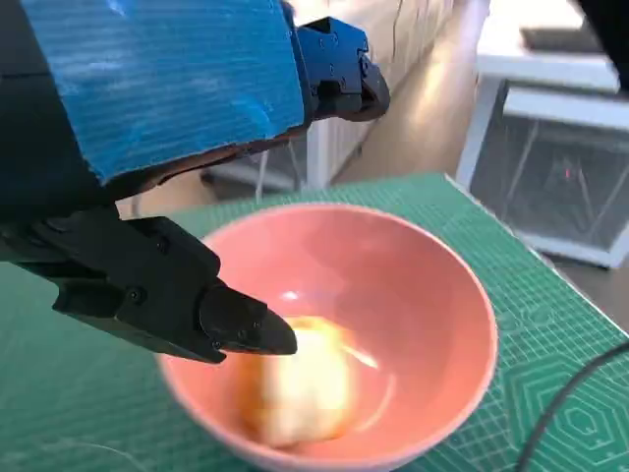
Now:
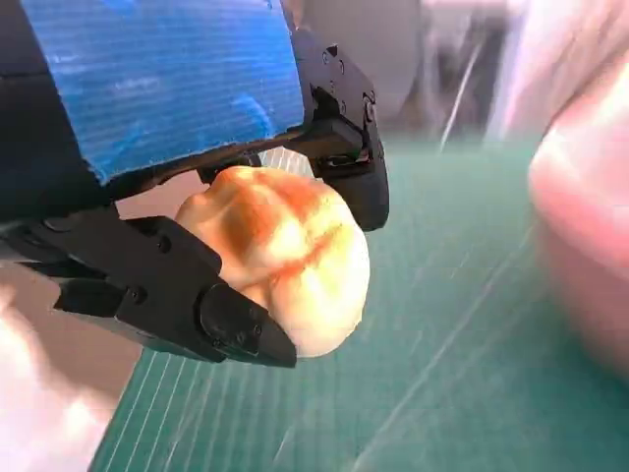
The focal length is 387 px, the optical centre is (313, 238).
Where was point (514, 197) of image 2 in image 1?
hidden
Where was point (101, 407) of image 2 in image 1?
out of view
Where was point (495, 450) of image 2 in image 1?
out of view
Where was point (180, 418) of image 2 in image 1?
out of view
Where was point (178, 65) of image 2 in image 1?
on the gripper
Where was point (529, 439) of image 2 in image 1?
out of view
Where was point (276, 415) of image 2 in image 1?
out of view
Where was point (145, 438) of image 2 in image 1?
out of view
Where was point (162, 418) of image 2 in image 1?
out of view
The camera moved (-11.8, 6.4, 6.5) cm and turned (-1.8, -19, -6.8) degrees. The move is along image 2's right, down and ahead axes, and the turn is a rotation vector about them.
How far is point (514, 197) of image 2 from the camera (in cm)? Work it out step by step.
Same point in image 1: hidden, so can't triangulate
Depth by eye ≈ 32.1 cm
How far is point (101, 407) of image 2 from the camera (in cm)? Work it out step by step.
Same point in image 1: out of view, so can't triangulate
Depth by eye ≈ 20.2 cm
